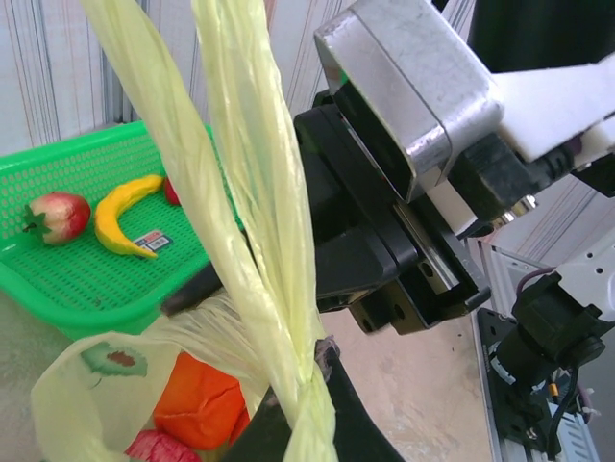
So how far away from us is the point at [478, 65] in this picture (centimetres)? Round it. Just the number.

8

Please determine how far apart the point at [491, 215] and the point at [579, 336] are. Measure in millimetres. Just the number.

404

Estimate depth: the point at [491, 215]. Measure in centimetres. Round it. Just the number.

9

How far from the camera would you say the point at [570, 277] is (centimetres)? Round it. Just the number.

39

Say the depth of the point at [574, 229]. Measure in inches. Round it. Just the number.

27

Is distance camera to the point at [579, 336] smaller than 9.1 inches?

no

